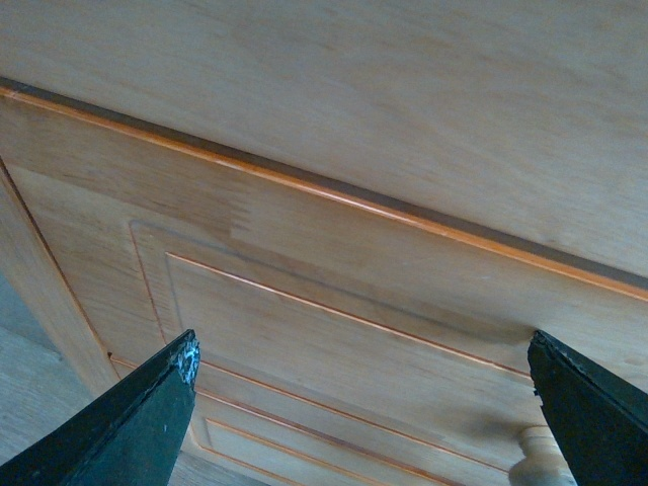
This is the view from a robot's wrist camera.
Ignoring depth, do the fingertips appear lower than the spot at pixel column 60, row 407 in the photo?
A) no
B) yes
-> A) no
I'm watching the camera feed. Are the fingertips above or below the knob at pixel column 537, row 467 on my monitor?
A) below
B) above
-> B) above
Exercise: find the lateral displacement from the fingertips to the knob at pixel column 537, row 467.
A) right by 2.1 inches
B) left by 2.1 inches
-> A) right by 2.1 inches
